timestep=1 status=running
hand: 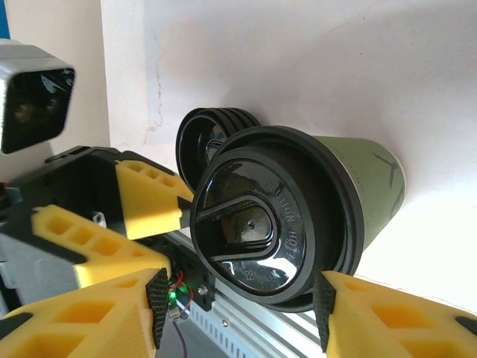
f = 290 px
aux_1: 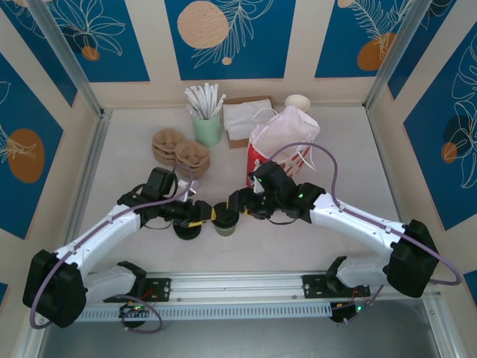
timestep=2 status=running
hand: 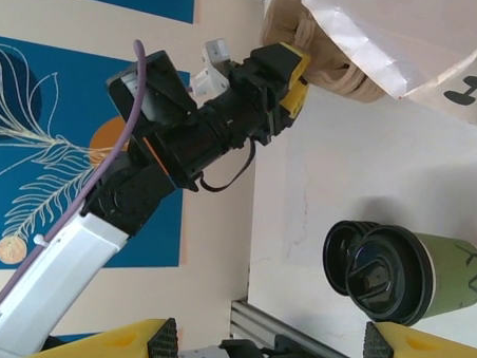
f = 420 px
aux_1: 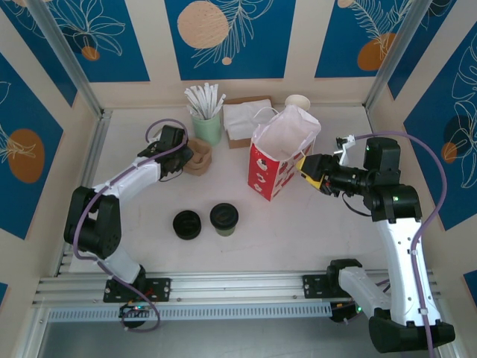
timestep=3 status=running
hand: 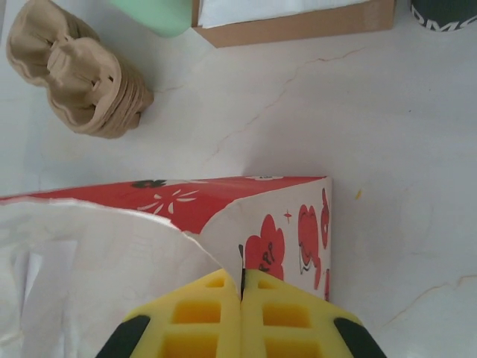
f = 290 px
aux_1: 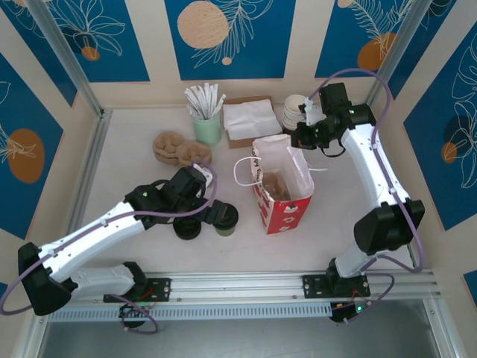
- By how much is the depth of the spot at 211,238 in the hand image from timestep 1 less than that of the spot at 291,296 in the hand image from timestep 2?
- 21.5 inches
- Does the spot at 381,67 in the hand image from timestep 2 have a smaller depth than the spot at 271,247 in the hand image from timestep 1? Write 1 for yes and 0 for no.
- 0
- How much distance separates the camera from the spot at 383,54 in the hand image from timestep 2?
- 7.2 inches
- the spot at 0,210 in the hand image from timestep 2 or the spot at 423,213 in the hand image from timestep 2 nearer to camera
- the spot at 423,213 in the hand image from timestep 2
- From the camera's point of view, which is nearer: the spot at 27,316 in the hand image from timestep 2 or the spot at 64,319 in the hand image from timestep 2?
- the spot at 27,316 in the hand image from timestep 2
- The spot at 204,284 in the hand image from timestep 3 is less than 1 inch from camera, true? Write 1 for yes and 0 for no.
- 0
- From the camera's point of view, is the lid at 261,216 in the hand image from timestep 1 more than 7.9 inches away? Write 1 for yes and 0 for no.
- 0
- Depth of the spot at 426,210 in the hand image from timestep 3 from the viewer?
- 11.0 inches
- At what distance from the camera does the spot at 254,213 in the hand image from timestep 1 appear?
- 5.4 inches
